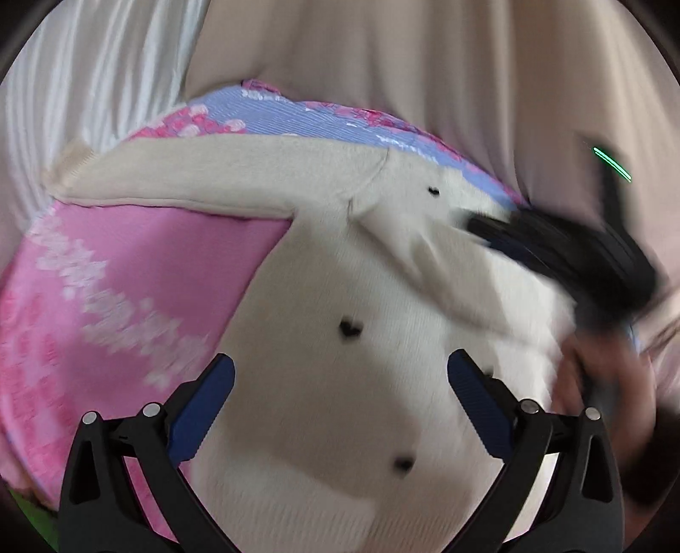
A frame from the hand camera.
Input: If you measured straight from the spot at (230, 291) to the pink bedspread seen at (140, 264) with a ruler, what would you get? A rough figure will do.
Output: Looks like 0.10 meters.
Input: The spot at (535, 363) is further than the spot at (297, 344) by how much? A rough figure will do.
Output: Close to 0.05 meters.
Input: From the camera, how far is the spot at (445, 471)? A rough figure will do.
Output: It's about 0.16 meters away.
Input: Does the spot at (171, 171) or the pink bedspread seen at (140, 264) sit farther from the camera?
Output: It would be the spot at (171, 171).
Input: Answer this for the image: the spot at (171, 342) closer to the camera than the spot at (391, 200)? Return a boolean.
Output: True
